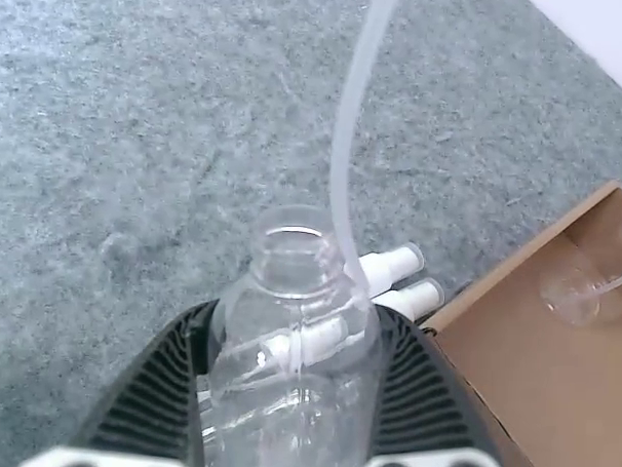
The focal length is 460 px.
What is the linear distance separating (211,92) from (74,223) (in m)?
0.111

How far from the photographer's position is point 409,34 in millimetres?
345

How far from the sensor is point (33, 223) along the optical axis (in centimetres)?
23.6

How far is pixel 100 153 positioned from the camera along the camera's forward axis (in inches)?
10.13

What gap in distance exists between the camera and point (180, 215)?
249 millimetres

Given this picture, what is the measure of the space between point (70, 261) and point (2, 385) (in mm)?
62

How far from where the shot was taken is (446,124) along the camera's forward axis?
31.4 centimetres

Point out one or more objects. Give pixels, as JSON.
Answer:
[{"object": "clear bottle", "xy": [286, 381]}]

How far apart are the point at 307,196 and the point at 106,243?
110mm

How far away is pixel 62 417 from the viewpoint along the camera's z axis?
203 mm

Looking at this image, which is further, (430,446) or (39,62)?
(39,62)

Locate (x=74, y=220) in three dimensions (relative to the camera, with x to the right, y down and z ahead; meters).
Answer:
(-0.121, -0.007, 0.240)

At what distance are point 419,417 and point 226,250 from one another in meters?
0.172

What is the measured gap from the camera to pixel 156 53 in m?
0.290

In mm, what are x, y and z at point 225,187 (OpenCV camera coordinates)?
(-48, -26, 261)

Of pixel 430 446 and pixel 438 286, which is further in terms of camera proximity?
pixel 438 286

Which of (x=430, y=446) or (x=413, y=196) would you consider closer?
(x=430, y=446)

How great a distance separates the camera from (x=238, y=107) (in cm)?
28.5
